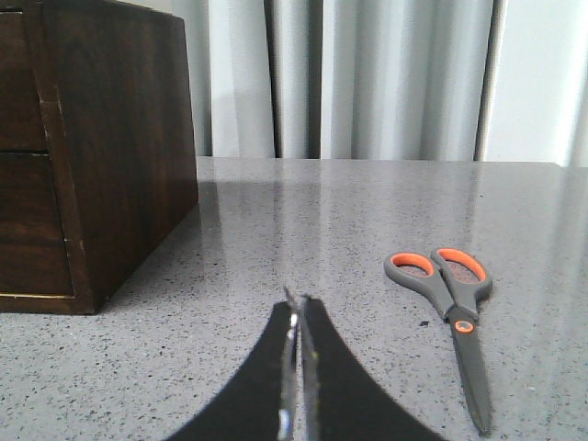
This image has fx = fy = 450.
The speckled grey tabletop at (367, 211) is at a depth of 0.510 m.
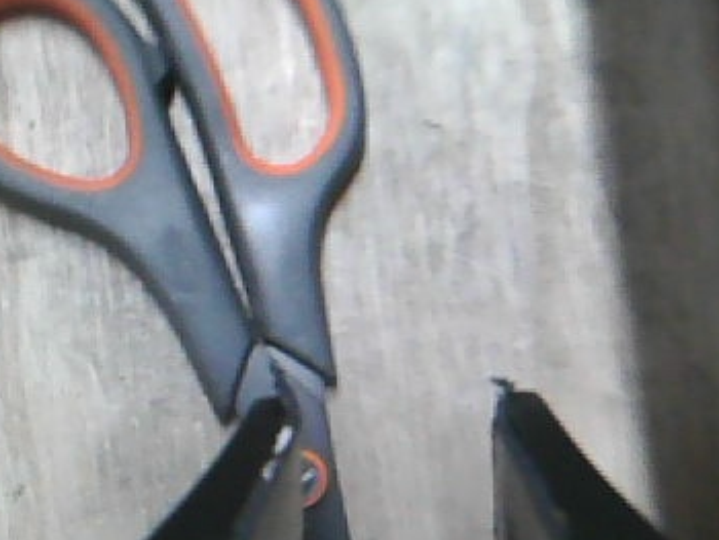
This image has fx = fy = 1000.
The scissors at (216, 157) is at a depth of 0.194 m.
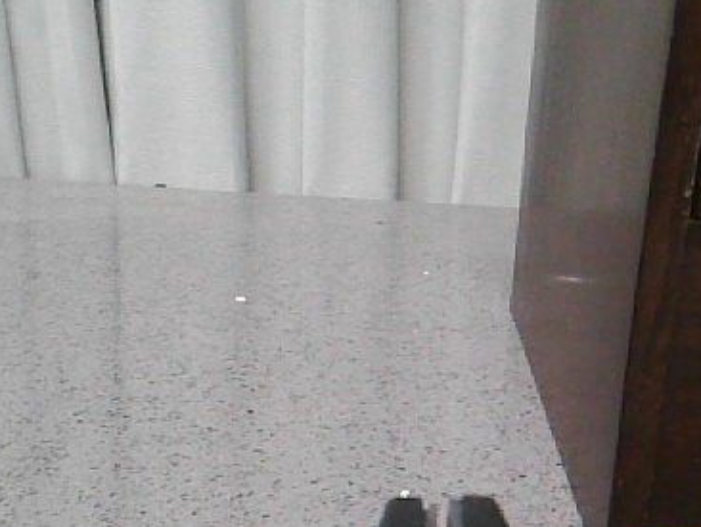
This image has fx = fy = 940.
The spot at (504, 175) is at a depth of 0.771 m.
